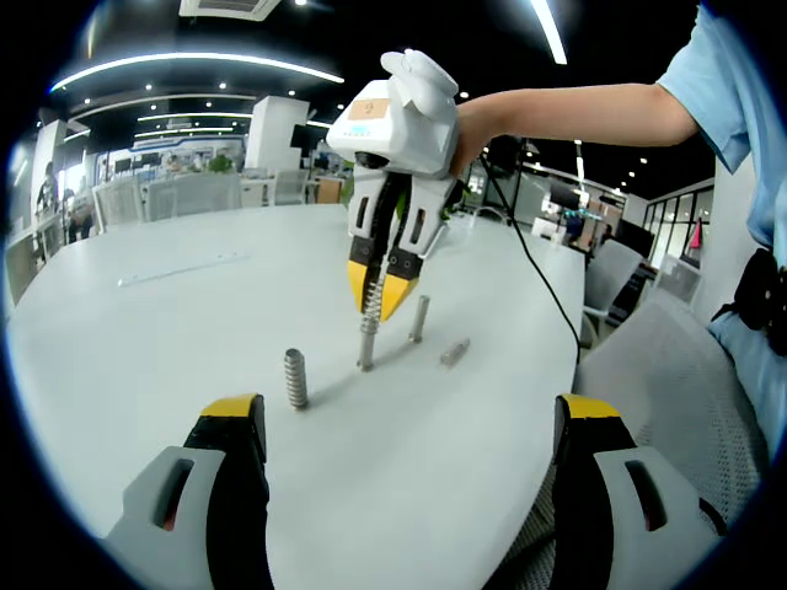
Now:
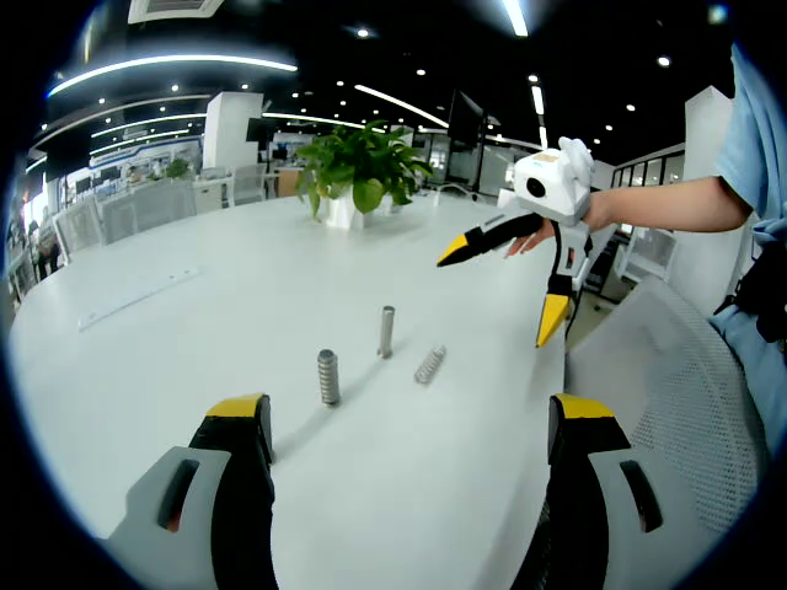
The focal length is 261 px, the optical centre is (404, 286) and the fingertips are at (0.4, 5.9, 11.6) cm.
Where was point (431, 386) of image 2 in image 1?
[453, 370]
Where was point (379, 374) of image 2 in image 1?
[406, 357]
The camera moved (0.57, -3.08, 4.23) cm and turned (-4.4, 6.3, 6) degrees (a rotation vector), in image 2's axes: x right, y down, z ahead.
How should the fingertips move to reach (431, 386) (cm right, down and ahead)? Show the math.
Same point in image 1: (453, 370)
Lens distortion: small
Corrected for the turn = (453, 370) rotated by (4.4, -6.3, -6) degrees = (430, 343)
Parallax in y = 343 − 386 = -43 px
Pixels from centre = 343 − 286 = 57 px
Depth = (focal length × move down − pixels from centre × move ahead) / parallax = (261 × (-3.08) − 57 × 4.23) / (-43) = (-803.88 − 241.11) / (-43) = -1044.99 / (-43) = 24.3 cm
Right of the camera ≈ 2.6 cm
Down from the camera ≈ 9.8 cm
From the fingertips = (right, down, depth) − fingertips = (2.6, 9.8, 24.3) − (0.4, 5.9, 11.6) = (2.2, 3.9, 12.7) cm
Between the fingers? no
